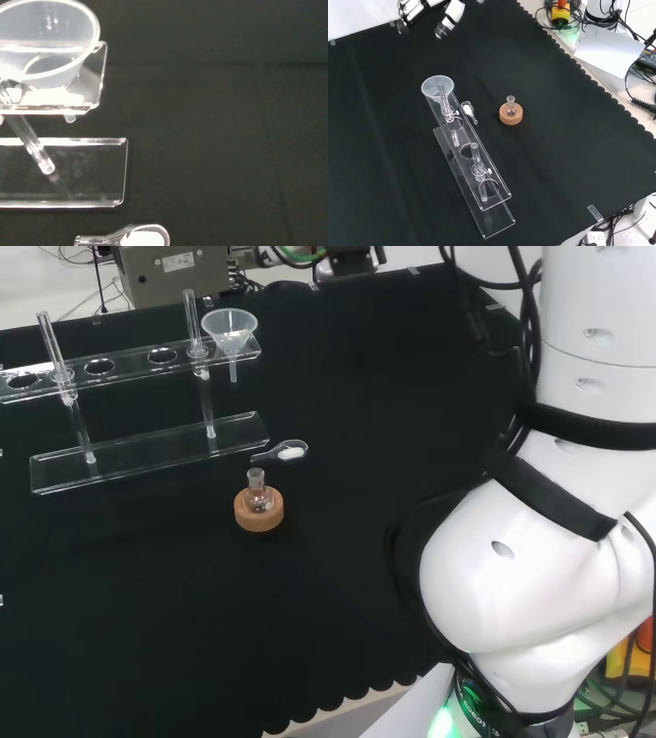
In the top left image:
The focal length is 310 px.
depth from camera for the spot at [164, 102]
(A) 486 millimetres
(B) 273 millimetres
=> (A) 486 millimetres
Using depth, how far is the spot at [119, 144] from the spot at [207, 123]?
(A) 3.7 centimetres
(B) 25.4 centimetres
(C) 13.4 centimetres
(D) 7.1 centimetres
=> (C) 13.4 centimetres
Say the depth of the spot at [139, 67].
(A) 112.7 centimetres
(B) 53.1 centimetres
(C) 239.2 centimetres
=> (B) 53.1 centimetres
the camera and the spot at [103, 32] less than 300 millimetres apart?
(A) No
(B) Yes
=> (A) No
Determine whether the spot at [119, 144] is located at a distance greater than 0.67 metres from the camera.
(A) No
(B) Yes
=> (A) No
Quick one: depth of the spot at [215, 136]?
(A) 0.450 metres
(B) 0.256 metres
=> (A) 0.450 metres
